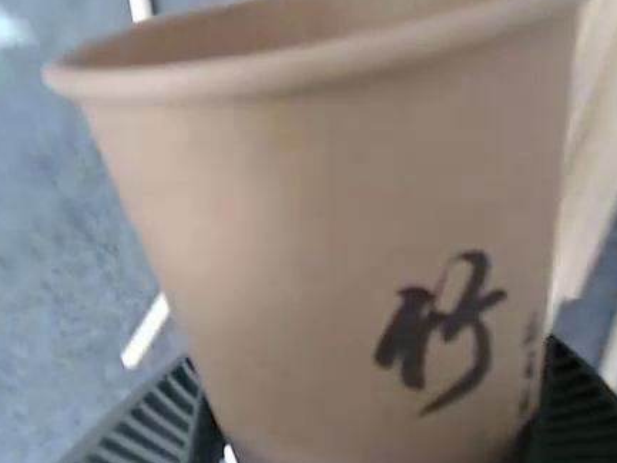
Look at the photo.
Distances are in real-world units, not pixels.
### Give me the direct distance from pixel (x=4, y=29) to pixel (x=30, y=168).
Close to 3.8 cm.

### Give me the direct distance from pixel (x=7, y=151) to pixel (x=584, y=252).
Close to 16.5 cm.

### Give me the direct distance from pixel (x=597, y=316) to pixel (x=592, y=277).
Close to 1.3 cm.

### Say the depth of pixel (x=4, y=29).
Depth: 17.0 cm.

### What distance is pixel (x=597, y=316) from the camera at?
Its depth is about 19.1 cm.

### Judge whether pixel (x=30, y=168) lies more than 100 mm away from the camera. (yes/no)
yes

